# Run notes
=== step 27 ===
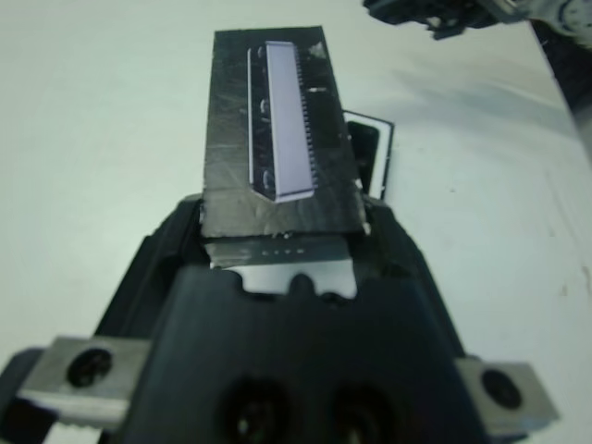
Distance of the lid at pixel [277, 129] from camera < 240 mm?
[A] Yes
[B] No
A

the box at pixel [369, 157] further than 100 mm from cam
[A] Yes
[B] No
A

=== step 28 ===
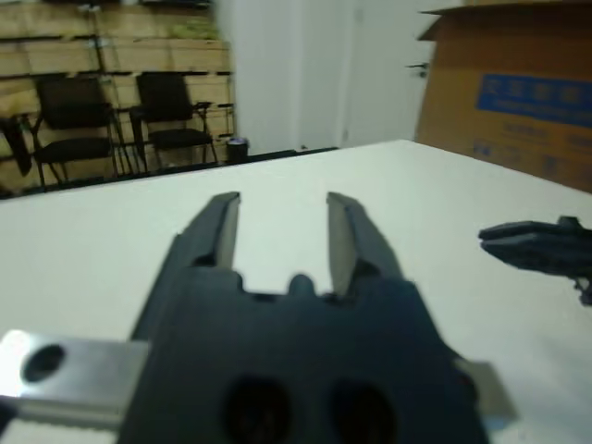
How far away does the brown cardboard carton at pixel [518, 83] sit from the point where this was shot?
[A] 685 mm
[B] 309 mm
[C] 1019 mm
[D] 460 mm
A

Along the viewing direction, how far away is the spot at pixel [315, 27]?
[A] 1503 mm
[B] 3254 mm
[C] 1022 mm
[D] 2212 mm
D

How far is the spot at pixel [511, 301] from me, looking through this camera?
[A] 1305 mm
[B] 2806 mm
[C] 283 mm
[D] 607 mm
C

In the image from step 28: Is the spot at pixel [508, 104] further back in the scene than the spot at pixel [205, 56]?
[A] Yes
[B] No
B

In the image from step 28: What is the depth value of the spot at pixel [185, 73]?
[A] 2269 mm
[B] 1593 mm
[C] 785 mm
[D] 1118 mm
A

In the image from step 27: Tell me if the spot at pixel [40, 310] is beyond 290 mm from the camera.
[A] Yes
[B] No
B

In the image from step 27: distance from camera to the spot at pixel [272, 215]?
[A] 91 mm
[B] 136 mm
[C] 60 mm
A

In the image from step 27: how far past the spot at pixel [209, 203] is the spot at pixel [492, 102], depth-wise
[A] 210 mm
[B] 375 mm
A

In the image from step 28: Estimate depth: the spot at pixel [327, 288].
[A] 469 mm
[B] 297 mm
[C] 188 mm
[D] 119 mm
B

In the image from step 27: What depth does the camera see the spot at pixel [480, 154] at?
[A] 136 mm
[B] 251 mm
B

